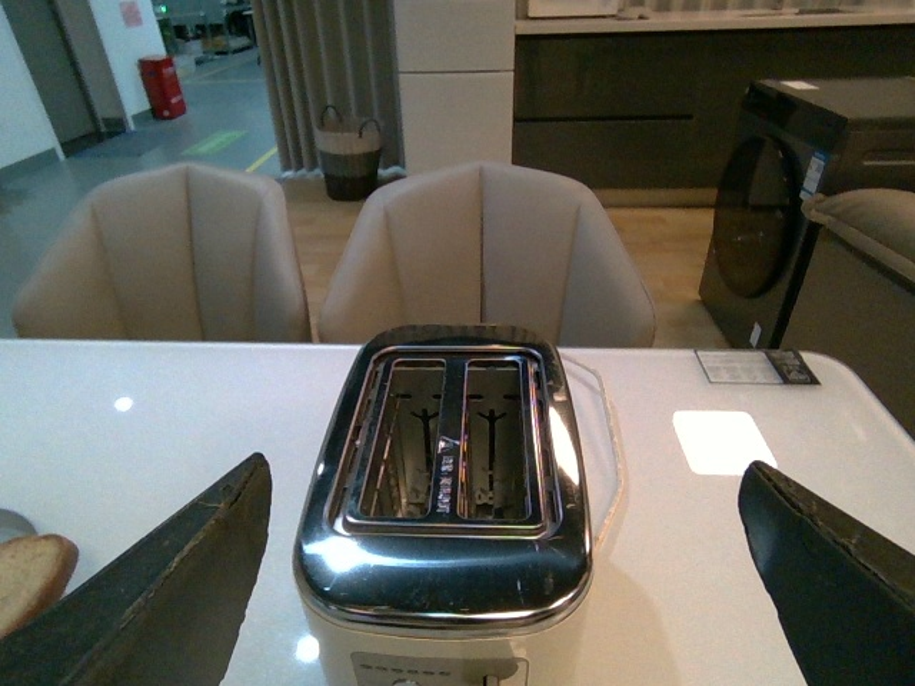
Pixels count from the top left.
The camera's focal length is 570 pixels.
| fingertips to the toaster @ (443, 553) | 189 mm. |
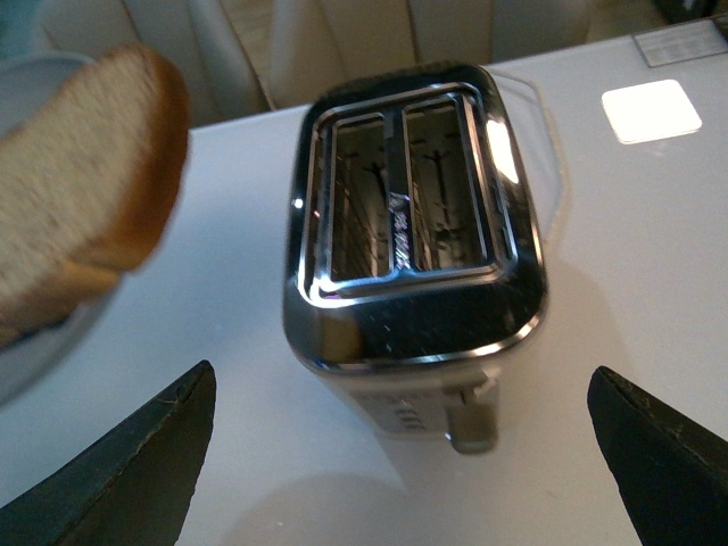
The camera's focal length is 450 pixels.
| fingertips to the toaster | 156 mm. |
